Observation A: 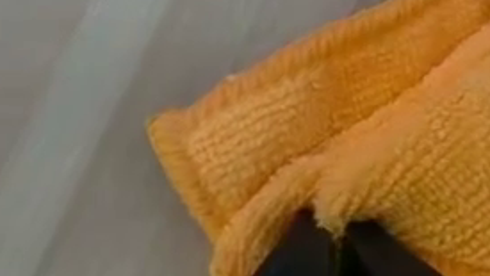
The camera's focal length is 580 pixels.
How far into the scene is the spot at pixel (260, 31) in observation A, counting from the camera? I'd estimate 10.4 cm.
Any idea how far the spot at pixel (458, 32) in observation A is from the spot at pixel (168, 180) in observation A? About 5.7 cm.
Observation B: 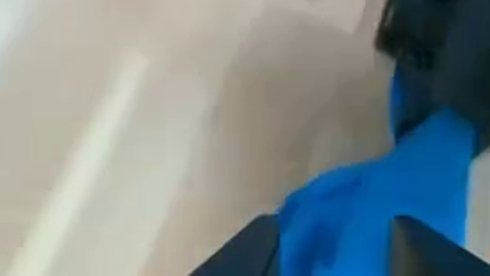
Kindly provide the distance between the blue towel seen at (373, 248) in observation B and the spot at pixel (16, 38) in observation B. Around 16.9 cm.
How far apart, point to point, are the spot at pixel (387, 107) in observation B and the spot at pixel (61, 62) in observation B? Roughly 14.4 cm.
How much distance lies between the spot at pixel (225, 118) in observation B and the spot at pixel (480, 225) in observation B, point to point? About 12.3 cm, straight-line.
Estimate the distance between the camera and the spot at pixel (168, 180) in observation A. Close to 10.2 cm.
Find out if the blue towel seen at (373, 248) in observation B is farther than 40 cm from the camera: no
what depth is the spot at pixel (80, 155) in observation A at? Roughly 10.2 cm from the viewpoint.
